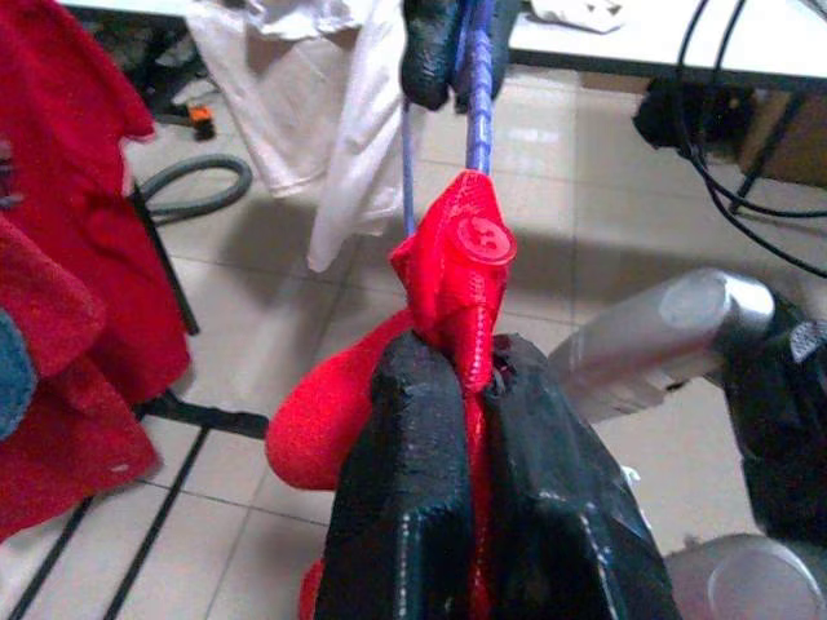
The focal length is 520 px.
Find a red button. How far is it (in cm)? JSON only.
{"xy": [486, 242], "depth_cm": 8.3}
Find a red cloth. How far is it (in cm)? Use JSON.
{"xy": [452, 265], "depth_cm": 8.0}
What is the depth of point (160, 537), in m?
0.889
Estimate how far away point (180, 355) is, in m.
0.897
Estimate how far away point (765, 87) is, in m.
0.537
